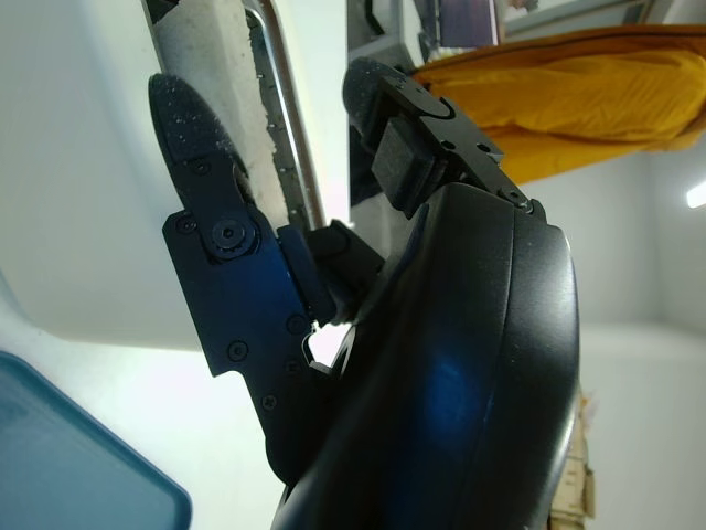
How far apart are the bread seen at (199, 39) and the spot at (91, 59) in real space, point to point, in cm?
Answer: 4.4 cm.
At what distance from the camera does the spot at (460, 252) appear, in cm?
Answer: 6.2 cm.
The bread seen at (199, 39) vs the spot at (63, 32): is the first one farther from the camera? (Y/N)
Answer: Y.
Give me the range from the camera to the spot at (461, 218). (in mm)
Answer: 67 mm.
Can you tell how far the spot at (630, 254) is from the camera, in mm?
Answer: 3290 mm.
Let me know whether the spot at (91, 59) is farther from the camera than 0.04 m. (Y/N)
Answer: Y.
